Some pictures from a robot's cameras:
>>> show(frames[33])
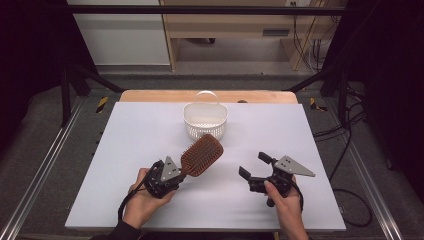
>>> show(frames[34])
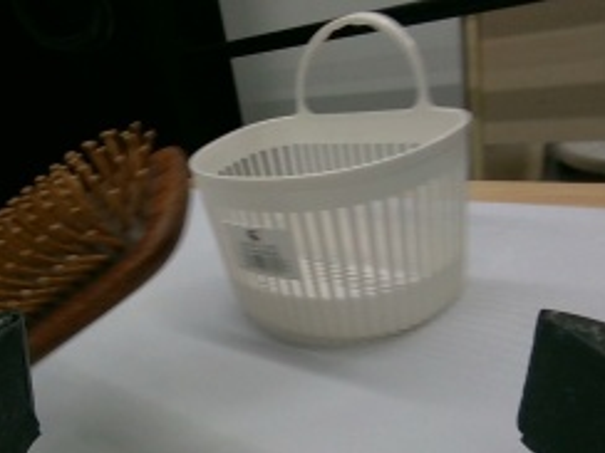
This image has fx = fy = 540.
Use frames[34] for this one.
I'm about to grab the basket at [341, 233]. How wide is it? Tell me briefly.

Measured across, the basket at [341, 233] comes to 15.6 cm.

